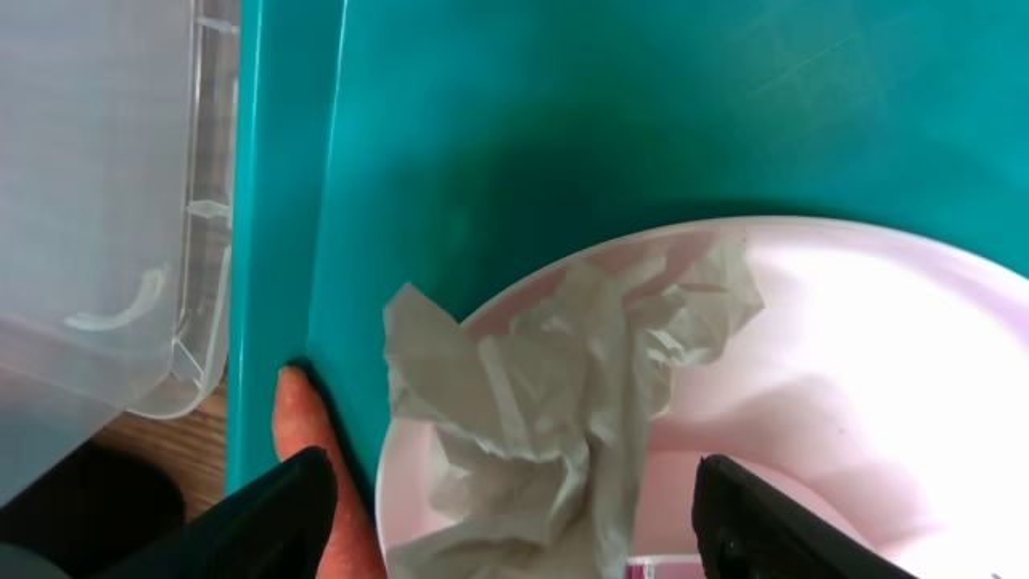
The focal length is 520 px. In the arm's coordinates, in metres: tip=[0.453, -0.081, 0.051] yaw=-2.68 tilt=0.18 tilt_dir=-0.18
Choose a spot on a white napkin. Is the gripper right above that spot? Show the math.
White napkin: at (541, 396)
Spot straight below the gripper: (512, 467)
Error right in the image ≈ 0.005 m
Error up in the image ≈ 0.012 m
Image right, in the arm's axes = (cos(yaw), sin(yaw)) = (cos(-2.68), sin(-2.68)) = (-0.895, -0.445)
Image up, in the arm's axes = (-sin(yaw), cos(yaw)) = (0.445, -0.895)
Move = error right × image right + error up × image up = 0.005 × (-0.895, -0.445) + 0.012 × (0.445, -0.895) = (0.001, -0.013) m
New position = tip + move = (0.453, -0.081) + (0.001, -0.013) = (0.454, -0.094) m
Length of the move = √(0.001² + (-0.013)²) = 0.013 m
Lined up (within 0.02 m)? 0.013 < 0.02, so yes
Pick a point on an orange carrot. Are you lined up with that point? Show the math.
Orange carrot: at (301, 427)
Spot straight below the gripper: (512, 467)
Error right in the image ≈ -0.067 m
Error up in the image ≈ -0.025 m (as if seen from straight overhead; perspective puts the point's pixel above the landing spot)
Image right, in the arm's axes = (cos(yaw), sin(yaw)) = (cos(-2.68), sin(-2.68)) = (-0.895, -0.445)
Image up, in the arm's axes = (-sin(yaw), cos(yaw)) = (0.445, -0.895)
Move = error right × image right + error up × image up = -0.067 × (-0.895, -0.445) + (-0.025) × (0.445, -0.895) = (0.049, 0.052) m
New position = tip + move = (0.453, -0.081) + (0.049, 0.052) = (0.502, -0.029) m
Length of the move = √(0.049² + 0.052²) = 0.071 m
Lined up (within 0.02 m)? 0.071 ≥ 0.02, so no
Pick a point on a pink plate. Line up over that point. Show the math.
Pink plate: at (862, 393)
Spot straight below the gripper: (512, 467)
Error right in the image ≈ 0.079 m
Error up in the image ≈ 0.000 m
Image right, in the arm's axes = (cos(yaw), sin(yaw)) = (cos(-2.68), sin(-2.68)) = (-0.895, -0.445)
Image up, in the arm's axes = (-sin(yaw), cos(yaw)) = (0.445, -0.895)
Move = error right × image right + error up × image up = 0.079 × (-0.895, -0.445) + 0.000 × (0.445, -0.895) = (-0.071, -0.035) m
New position = tip + move = (0.453, -0.081) + (-0.071, -0.035) = (0.382, -0.116) m
Length of the move = √((-0.071)² + (-0.035)²) = 0.079 m
Lined up before moving (within 0.02 m)? 0.079 ≥ 0.02, so no
